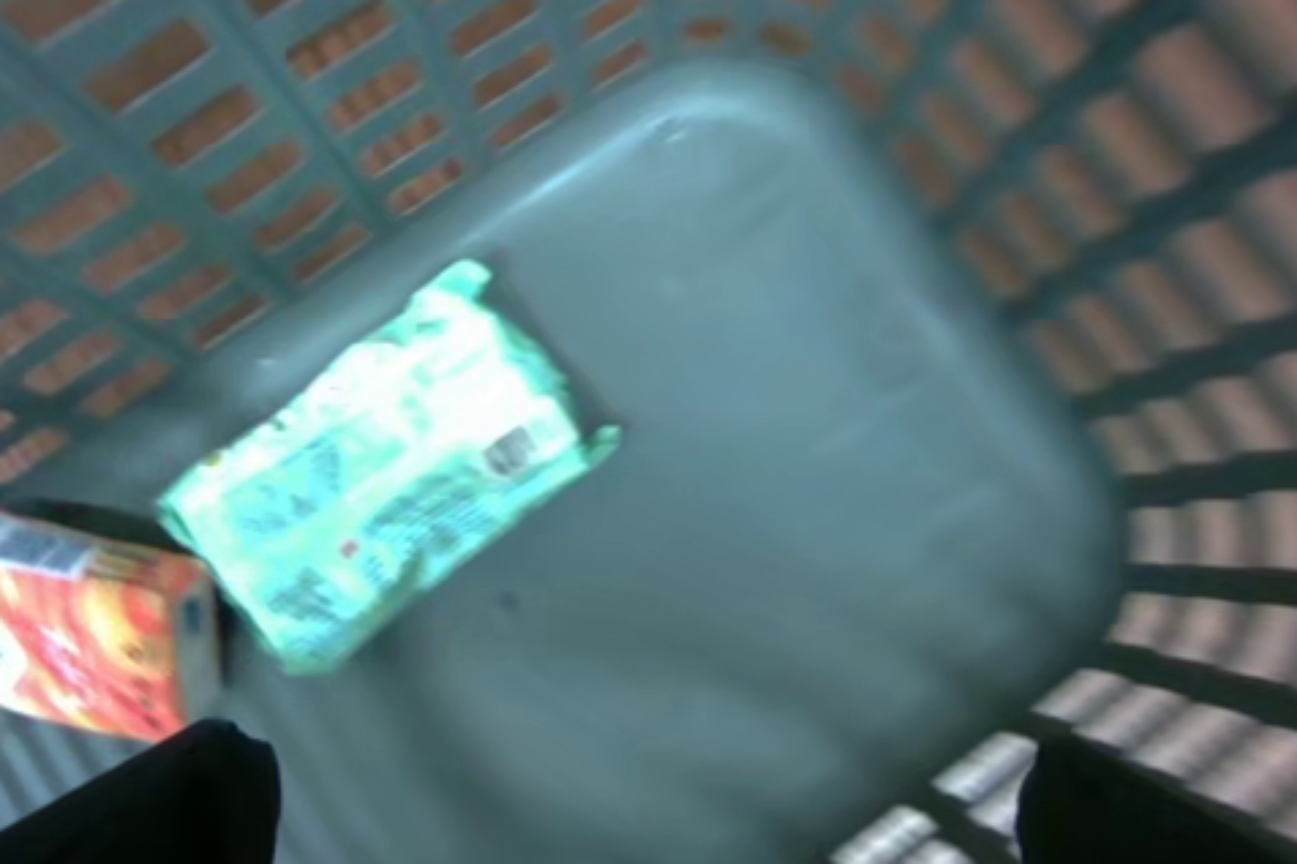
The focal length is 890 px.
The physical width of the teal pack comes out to 2.7 inches.
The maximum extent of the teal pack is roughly 4.6 inches.
